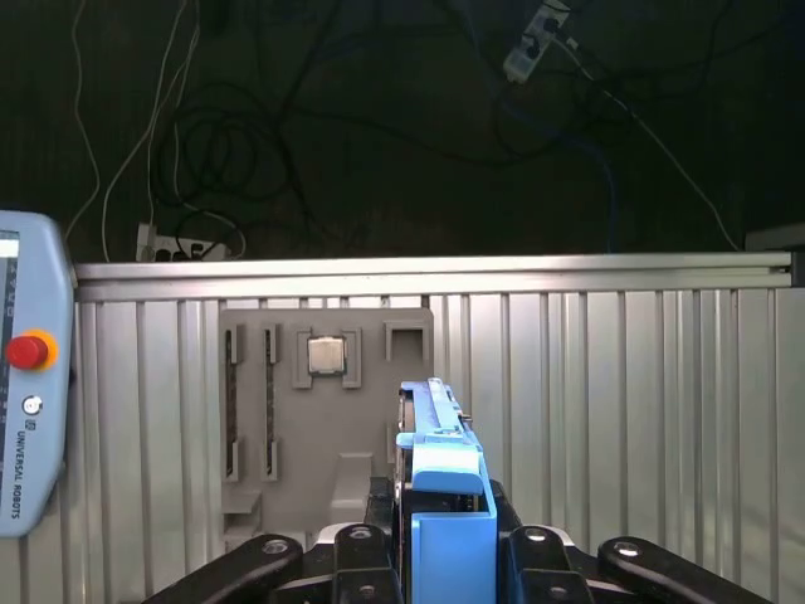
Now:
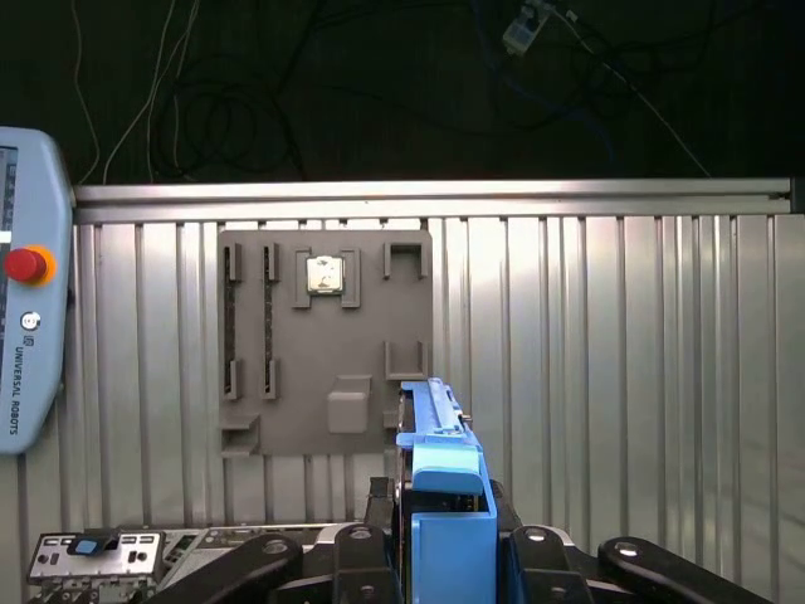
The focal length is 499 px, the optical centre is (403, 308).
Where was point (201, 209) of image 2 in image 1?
[202, 287]
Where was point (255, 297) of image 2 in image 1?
[257, 377]
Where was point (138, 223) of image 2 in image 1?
[140, 301]
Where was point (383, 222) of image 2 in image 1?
[384, 299]
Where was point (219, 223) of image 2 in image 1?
[220, 301]
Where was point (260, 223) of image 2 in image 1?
[262, 301]
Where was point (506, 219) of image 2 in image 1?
[507, 295]
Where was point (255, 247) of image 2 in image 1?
[257, 327]
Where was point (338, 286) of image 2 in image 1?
[340, 366]
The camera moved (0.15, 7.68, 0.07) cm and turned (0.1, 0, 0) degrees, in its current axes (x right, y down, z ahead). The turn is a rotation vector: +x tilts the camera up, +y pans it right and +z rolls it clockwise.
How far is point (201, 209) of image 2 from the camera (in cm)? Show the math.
In image 1: (202, 287)
Lens distortion: small
Corrected for the turn = (202, 287) rotated by (-0.1, 0, 0) degrees = (202, 288)
Shift in y = 288 − 209 = 79 px
Pixels from centre = 288 − 308 = -20 px
Depth = (focal length × move down − pixels from centre × move ahead) ÷ shift = (499 × 7.68 − (-20) × 0.07) ÷ 79 = (3832.32 − (-1.4)) ÷ 79 = 3833.72 ÷ 79 = 48.5 cm
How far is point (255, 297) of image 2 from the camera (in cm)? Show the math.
In image 1: (257, 377)
Lens distortion: small
Corrected for the turn = (257, 377) rotated by (-0.1, 0, 0) degrees = (257, 378)
Shift in y = 378 − 297 = 81 px
Pixels from centre = 378 − 308 = 70 px
Depth = (focal length × move down − pixels from centre × move ahead) ÷ shift = (499 × 7.68 − 70 × 0.07) ÷ 81 = (3832.32 − 4.9) ÷ 81 = 3827.42 ÷ 81 = 47.3 cm
